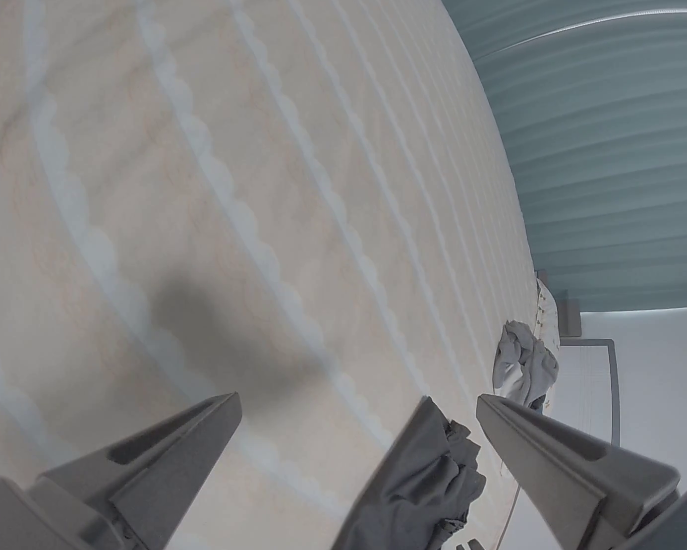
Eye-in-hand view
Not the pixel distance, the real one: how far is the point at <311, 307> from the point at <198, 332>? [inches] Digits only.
3

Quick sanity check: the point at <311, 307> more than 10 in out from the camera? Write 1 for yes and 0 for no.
0

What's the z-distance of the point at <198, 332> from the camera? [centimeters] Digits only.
12

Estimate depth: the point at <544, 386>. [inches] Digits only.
19

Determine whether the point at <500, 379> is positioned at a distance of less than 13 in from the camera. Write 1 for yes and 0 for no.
0

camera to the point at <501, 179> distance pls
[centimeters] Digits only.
74

